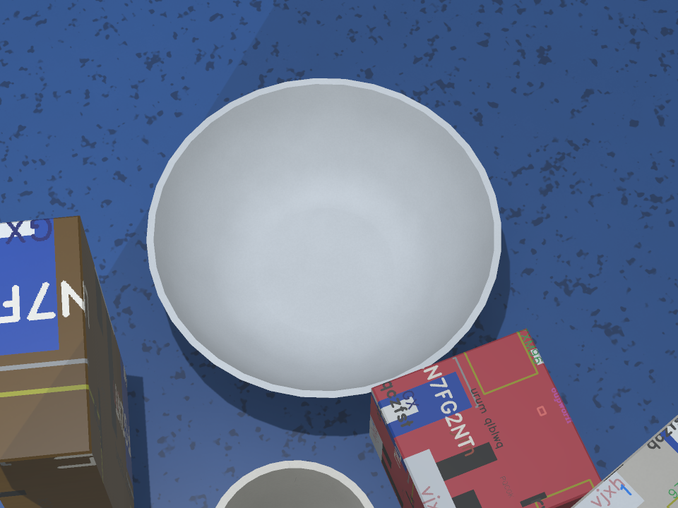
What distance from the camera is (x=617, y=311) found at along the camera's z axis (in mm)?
811

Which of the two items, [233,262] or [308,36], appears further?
[308,36]

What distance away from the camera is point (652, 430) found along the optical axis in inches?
31.02

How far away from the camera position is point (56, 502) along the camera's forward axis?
2.170ft

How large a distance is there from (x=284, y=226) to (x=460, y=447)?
15.3cm

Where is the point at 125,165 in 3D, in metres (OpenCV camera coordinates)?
(-0.098, -0.041, 0.843)

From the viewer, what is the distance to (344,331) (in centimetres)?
80.3

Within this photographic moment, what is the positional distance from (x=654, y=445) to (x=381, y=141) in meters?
0.278

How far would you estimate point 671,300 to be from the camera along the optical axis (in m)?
0.814

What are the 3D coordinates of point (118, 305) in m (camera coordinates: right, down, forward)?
(-0.098, 0.023, 0.813)

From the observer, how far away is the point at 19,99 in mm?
857

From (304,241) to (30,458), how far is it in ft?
0.770

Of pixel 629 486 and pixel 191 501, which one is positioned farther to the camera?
pixel 191 501

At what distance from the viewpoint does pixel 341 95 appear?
0.814 meters

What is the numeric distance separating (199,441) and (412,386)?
0.106 meters

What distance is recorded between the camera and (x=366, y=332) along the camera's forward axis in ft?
2.633

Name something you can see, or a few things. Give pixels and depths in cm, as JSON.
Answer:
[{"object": "bowl", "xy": [323, 237], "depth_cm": 82.2}]

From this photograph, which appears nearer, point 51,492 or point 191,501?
point 51,492
